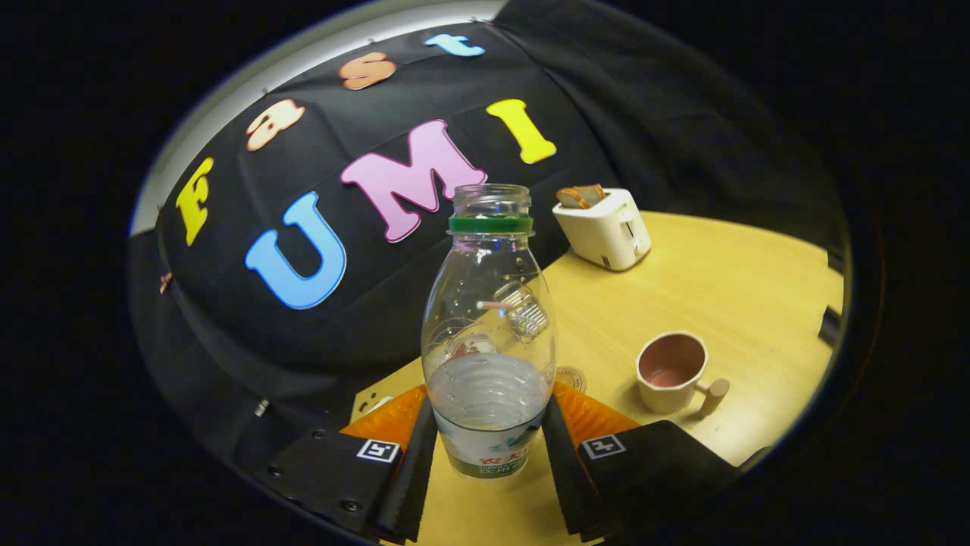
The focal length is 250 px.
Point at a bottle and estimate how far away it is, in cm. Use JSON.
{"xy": [489, 324], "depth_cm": 9.0}
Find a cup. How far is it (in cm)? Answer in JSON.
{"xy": [671, 361], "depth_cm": 23.9}
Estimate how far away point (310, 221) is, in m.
0.538
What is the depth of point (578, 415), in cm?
9.6
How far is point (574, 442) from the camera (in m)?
0.077
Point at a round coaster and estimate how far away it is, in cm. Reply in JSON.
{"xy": [571, 376], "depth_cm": 36.3}
